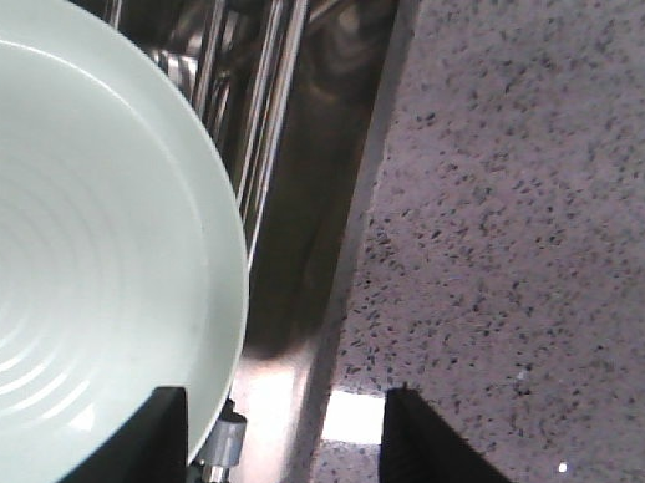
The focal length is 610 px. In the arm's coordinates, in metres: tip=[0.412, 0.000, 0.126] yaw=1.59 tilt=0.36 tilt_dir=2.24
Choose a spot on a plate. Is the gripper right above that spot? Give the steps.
Plate: at (70, 262)
Spot straight below the gripper: (220, 345)
Offset right in the image ~ -0.044 m
Offset up in the image ~ 0.023 m
Image right, in the arm's axes = (cos(yaw), sin(yaw)) = (cos(1.59), sin(1.59)) = (-0.019, 1.000)
Image up, in the arm's axes = (-sin(yaw), cos(yaw)) = (-1.000, -0.019)
Move = offset right * image right + offset up * image up = -0.044 * (-0.019, 1.000) + 0.023 * (-1.000, -0.019) = (-0.022, -0.044) m
Target = tip + move = (0.412, 0.000) + (-0.022, -0.044) = (0.390, -0.044) m
Distance to move = sqrt((-0.022)**2 + (-0.044)**2) = 0.049 m
Lined up (within 0.02 m)? 0.049 >= 0.02, so no
